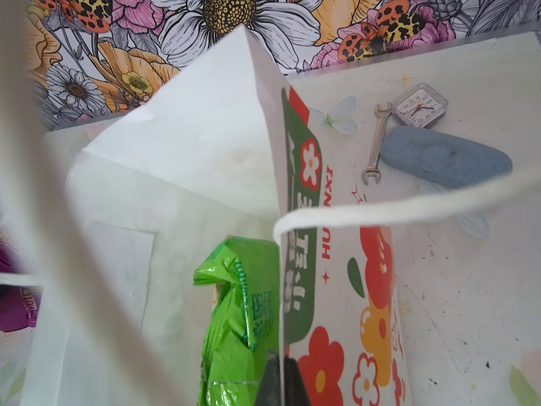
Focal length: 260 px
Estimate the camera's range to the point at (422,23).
~48.7 centimeters
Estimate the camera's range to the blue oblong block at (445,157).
~34.5 centimeters
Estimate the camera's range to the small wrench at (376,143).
~42.7 centimeters
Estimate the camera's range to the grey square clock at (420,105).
~40.4 centimeters
